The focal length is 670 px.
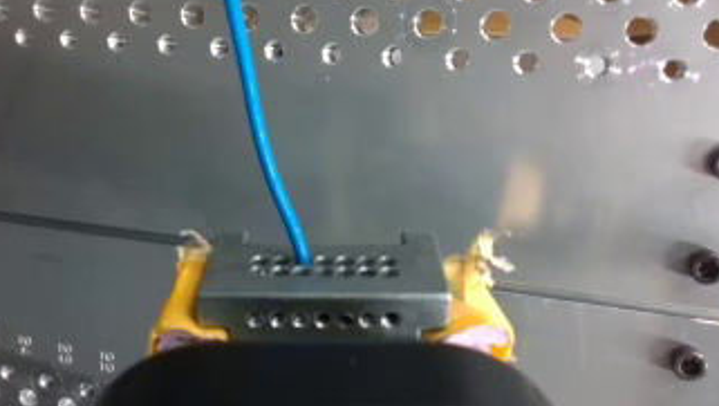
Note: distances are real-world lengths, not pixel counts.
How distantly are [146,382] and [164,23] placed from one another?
0.587 feet

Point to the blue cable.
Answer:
(260,126)

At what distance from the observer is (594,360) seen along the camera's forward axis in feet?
0.717

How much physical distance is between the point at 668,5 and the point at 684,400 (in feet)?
0.390

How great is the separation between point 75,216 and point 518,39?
176mm

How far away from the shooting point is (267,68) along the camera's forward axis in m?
0.227

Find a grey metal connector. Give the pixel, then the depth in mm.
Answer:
(319, 285), 115 mm

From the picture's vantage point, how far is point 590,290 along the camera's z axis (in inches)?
8.47

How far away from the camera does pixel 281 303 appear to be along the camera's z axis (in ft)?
0.368

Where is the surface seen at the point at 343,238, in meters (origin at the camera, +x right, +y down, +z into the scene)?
(-0.005, 0.012, 0.232)

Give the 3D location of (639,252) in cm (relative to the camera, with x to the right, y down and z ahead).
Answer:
(8.5, 1.5, 20.9)

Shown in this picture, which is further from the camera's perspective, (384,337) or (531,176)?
(531,176)

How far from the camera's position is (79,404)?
276mm

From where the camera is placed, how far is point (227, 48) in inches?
9.03

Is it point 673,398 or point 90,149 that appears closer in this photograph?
point 673,398

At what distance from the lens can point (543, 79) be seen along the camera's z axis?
8.13 inches

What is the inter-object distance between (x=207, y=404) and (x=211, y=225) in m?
0.171

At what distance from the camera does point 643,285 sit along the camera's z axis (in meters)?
0.211
